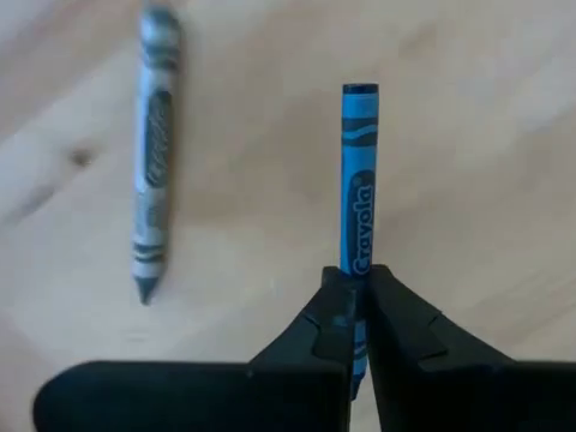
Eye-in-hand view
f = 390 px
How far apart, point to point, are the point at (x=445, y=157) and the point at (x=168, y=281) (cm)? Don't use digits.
ten centimetres
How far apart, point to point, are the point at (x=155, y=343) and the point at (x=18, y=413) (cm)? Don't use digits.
seven centimetres
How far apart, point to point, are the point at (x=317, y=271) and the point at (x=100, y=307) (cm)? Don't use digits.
eight centimetres
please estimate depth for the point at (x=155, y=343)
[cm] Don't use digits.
fifteen centimetres
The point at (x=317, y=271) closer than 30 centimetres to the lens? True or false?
true
